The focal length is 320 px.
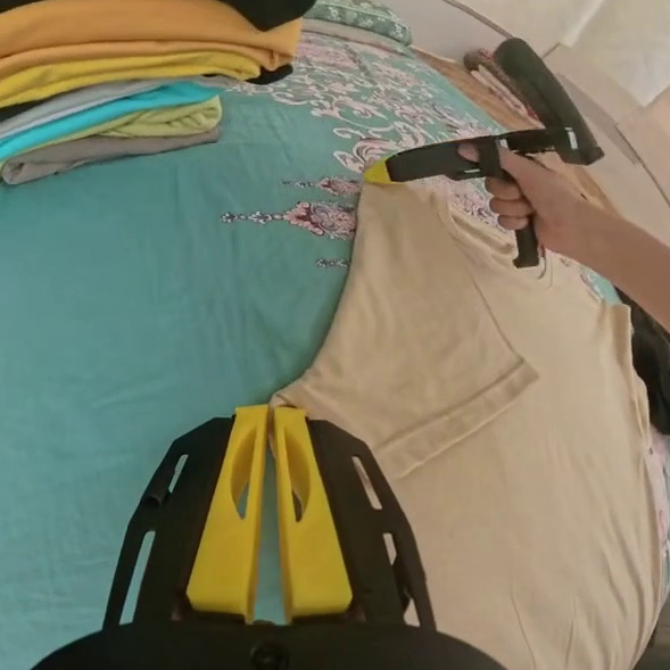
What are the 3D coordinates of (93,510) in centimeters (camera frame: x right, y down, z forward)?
(-14.1, 9.7, 13.2)

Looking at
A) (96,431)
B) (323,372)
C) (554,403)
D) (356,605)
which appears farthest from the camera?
(554,403)

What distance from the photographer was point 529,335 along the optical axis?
345 millimetres

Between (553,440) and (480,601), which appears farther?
(553,440)

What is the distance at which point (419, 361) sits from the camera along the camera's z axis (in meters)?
0.26

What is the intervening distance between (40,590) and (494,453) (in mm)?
352

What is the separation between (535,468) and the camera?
25.8cm

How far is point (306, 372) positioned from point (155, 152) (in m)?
0.32

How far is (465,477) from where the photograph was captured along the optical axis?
22.6cm

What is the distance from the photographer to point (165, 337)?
204 millimetres

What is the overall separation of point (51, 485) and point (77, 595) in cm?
7.2

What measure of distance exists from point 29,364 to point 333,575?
9.53 inches

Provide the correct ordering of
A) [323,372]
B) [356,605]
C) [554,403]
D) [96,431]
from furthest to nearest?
[554,403] → [323,372] → [96,431] → [356,605]

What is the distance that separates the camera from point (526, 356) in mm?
323

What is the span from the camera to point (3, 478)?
116mm

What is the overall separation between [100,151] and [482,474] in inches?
19.74

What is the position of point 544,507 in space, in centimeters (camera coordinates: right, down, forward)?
(20.6, 14.5, 24.1)

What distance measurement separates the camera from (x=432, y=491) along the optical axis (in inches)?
8.30

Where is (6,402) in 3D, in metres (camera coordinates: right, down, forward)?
(-0.223, 0.031, 0.140)

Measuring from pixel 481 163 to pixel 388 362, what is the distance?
217 mm

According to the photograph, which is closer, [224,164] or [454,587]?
[454,587]

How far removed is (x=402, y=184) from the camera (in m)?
0.40
